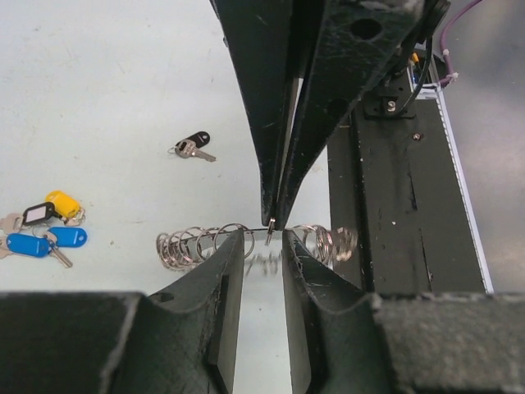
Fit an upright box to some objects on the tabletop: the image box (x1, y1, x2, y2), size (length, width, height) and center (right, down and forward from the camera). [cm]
- key with black tag: [22, 202, 58, 226]; [4.1, 2.2, 1.6]; [-25.5, 2.1, 36.6] cm

